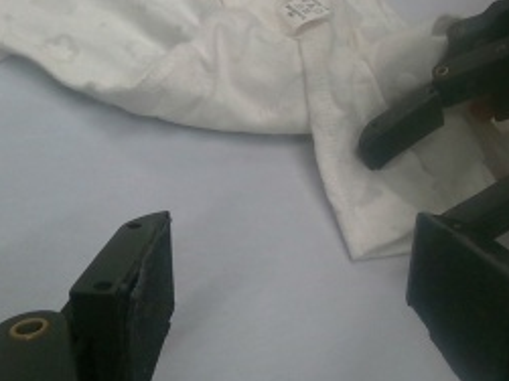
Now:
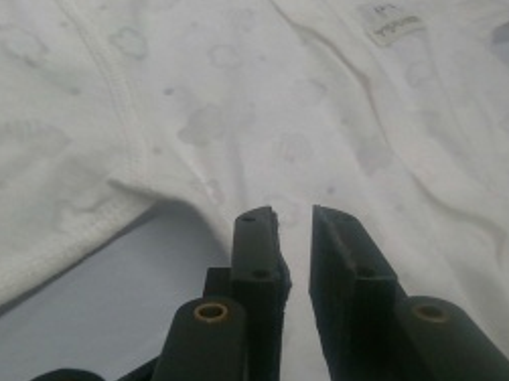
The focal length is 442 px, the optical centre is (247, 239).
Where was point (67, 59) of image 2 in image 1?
out of view
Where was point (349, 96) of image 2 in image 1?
out of view
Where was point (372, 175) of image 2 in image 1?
[210, 37]
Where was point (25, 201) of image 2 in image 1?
out of view
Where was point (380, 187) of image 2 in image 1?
[217, 46]
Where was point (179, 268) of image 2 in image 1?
[32, 96]
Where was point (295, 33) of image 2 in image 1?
out of view
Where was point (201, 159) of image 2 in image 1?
[50, 19]
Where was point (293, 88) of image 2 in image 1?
out of view
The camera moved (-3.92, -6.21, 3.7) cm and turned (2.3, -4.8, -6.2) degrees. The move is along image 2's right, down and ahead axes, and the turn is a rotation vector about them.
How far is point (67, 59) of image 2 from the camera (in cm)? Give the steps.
Match in image 1: out of view, so can't triangulate
Depth: about 14.8 cm
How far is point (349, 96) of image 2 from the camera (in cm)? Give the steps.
Match in image 1: out of view, so can't triangulate
Depth: about 18.8 cm
